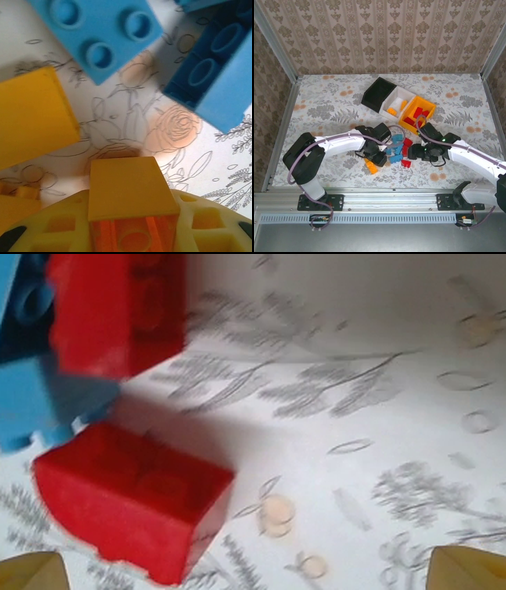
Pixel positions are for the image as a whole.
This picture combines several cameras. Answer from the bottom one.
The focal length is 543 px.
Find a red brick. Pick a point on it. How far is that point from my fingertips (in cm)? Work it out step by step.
Where the fingertips would meet: at (247, 574), depth ≈ 9.3 cm
Red brick: at (136, 499), depth ≈ 13.6 cm
Ahead = object depth − fingertip depth = 13.6 − 9.3 = 4.3 cm
Right of the fingertips ≈ -2.7 cm
Down from the fingertips ≈ -0.3 cm
Total distance = √(ahead² + right² + down²) = √(4.3² + (-2.7)² + (-0.3)²) = 5.1 cm
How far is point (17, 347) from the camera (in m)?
0.147
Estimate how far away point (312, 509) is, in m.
0.154
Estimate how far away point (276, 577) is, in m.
0.164
